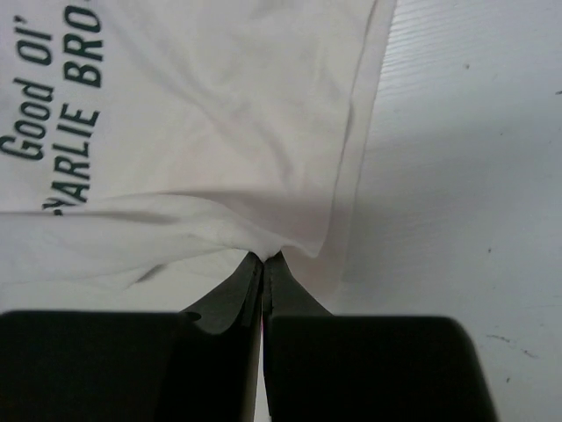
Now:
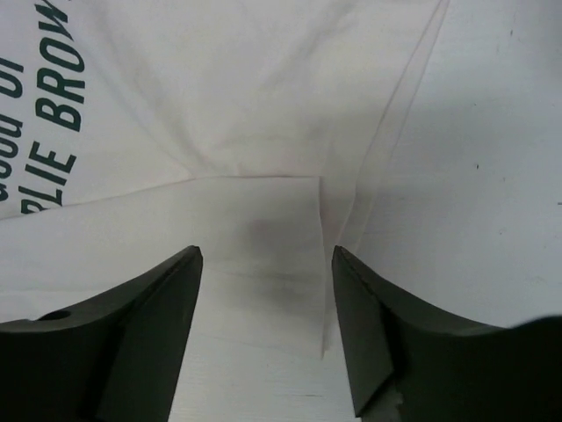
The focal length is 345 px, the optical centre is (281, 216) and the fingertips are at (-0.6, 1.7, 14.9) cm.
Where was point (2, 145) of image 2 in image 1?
[38, 110]
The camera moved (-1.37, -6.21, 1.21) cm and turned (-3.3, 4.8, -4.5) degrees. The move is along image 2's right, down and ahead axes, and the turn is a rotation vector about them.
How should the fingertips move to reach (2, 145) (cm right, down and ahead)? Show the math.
Match in image 1: (38, 110)
Lens distortion: small
Without the rotation = (38, 110) rotated by (3.3, -4.8, 4.5) degrees = (-3, 58)
Shift in y = 58 − 145 = -87 px
Pixels from centre = 58 − 216 = -158 px
Depth = (focal length × move down − pixels from centre × move ahead) / shift = (345 × (-6.21) − (-158) × 1.21) / (-87) = (-2142.45 − (-191.18)) / (-87) = -1951.27 / (-87) = 22.4 cm
Right of the camera ≈ -18.4 cm
Down from the camera ≈ -4.7 cm
Offset = (right, down, depth) − fingertips = (-18.4, -4.7, 22.4) − (-0.6, 1.7, 14.9) = (-17.8, -6.4, 7.5) cm
Would the fingertips close on that exact spot? no
